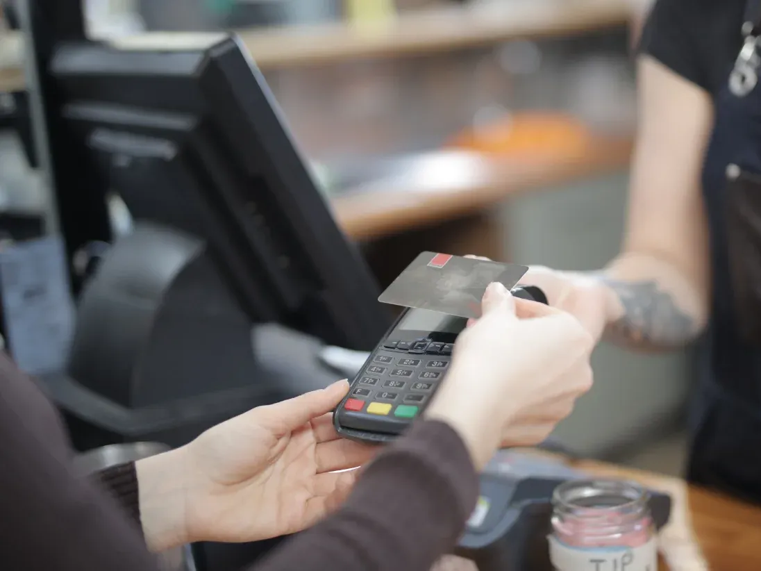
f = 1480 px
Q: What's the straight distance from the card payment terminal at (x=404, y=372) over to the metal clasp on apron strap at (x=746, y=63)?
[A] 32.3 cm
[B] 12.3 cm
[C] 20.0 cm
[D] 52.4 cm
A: D
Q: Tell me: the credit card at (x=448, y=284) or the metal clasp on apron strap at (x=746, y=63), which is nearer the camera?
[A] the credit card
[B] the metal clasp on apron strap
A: A
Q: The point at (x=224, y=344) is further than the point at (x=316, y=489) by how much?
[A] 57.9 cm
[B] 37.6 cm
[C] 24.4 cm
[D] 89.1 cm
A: C
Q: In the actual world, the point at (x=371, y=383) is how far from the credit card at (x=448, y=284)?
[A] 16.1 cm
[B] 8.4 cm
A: B
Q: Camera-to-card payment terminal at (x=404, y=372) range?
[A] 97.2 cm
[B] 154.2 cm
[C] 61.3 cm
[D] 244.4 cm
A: A
